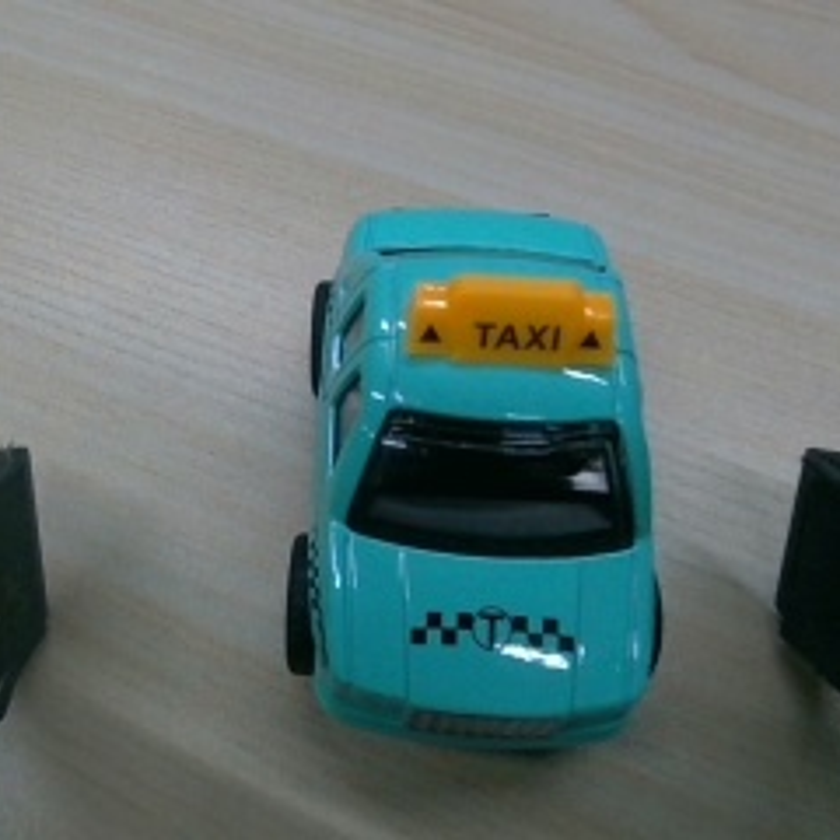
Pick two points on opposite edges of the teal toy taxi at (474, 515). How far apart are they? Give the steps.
Actual size: about 6.2 cm
Opposite edges: (474, 211), (474, 743)
Size in pixels = 743 - 211 = 532 px
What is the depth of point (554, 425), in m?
0.074
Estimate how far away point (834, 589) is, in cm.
7.7
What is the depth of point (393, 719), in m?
0.076
